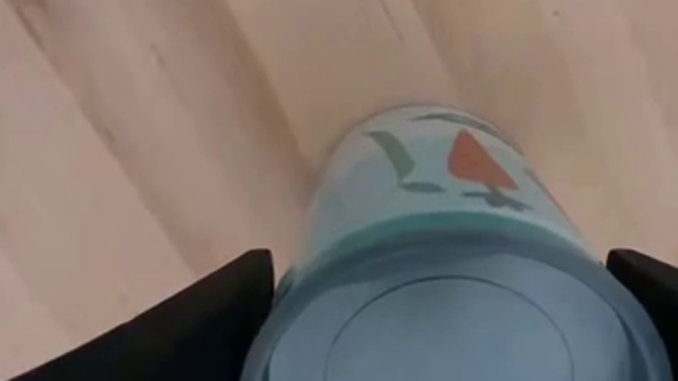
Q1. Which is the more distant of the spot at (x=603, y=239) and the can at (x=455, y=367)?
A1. the spot at (x=603, y=239)

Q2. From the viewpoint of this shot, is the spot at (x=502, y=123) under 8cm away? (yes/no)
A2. no

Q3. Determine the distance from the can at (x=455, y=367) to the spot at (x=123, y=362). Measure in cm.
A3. approximately 4.7cm

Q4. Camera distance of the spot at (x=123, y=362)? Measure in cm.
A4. approximately 6.7cm

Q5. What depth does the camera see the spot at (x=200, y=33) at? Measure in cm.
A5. approximately 14.5cm

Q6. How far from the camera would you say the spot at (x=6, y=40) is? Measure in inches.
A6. approximately 5.9in

